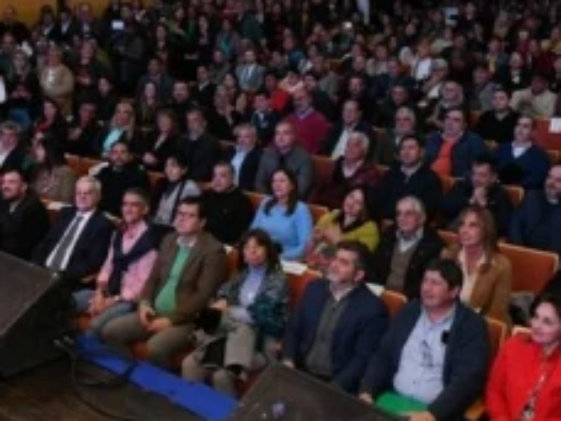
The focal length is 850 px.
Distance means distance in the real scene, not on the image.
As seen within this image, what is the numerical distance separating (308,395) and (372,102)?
4.65m

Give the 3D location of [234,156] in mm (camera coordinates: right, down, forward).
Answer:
(-302, -362, 5535)

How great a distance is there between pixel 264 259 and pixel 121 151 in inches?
71.3

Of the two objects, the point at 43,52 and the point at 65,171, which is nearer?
the point at 65,171

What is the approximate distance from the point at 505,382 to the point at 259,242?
117 centimetres

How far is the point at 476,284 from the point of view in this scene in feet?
11.2

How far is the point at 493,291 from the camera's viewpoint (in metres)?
3.41

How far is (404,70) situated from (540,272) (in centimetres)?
345

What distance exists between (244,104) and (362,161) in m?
1.81

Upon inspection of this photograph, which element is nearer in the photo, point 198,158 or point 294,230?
point 294,230

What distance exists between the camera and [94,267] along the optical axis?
4.11m

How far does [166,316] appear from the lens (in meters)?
3.60

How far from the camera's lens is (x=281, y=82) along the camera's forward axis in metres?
6.69

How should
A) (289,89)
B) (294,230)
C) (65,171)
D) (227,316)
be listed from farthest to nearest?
1. (289,89)
2. (65,171)
3. (294,230)
4. (227,316)

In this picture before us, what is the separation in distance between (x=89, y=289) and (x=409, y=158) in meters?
1.86

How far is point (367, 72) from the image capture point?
7070 mm

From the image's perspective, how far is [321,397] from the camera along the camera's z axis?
2060mm

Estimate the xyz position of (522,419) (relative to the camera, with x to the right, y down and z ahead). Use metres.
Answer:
(0.73, 0.62, 2.70)

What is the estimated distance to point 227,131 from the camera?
20.8 feet

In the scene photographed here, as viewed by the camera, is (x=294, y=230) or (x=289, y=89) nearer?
(x=294, y=230)

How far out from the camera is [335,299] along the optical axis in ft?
10.4

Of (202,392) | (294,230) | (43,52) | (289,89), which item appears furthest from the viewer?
(43,52)

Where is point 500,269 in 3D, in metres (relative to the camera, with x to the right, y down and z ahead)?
(0.86, 0.22, 3.42)
